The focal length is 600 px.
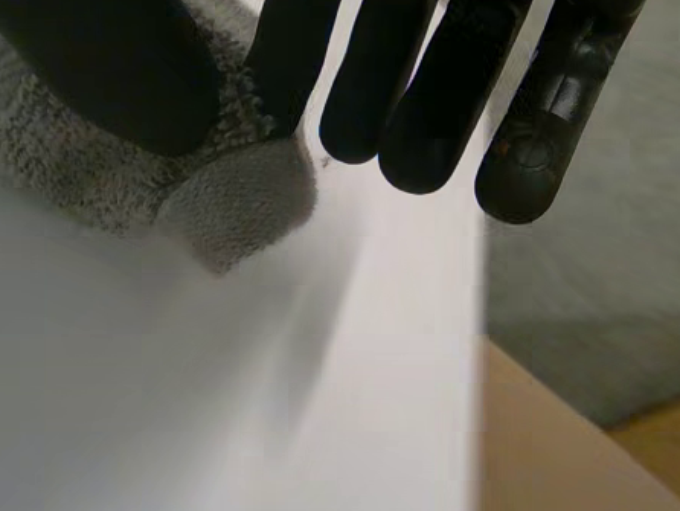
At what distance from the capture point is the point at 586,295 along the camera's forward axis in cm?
77.2

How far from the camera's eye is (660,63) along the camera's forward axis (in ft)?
1.967

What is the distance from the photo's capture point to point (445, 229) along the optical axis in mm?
309

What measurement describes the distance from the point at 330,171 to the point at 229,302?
88 millimetres

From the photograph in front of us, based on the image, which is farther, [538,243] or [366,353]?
[538,243]

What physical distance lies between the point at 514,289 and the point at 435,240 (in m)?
0.545

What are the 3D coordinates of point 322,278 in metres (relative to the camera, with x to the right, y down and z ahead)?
(-0.006, 0.008, 0.220)

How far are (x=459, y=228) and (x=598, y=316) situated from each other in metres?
0.541

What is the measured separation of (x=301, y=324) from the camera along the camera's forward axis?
0.203 meters

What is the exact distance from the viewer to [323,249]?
0.743ft

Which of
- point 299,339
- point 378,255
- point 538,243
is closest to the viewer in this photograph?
point 299,339

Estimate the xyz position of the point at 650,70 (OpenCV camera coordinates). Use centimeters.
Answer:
(32.0, -19.0, 60.6)

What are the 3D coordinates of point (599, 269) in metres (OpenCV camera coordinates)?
(0.320, 0.016, 0.746)

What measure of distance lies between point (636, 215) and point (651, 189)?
0.114 feet

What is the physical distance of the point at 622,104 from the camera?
63.3 cm

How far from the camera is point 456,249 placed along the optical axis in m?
0.310

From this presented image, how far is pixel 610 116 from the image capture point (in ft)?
2.108

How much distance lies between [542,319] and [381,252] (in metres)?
0.621

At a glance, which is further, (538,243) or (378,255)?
(538,243)

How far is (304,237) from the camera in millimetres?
221

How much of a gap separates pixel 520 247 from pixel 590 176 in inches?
5.04

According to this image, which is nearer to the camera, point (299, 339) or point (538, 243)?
point (299, 339)

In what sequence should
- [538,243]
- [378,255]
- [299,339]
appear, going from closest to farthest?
[299,339]
[378,255]
[538,243]
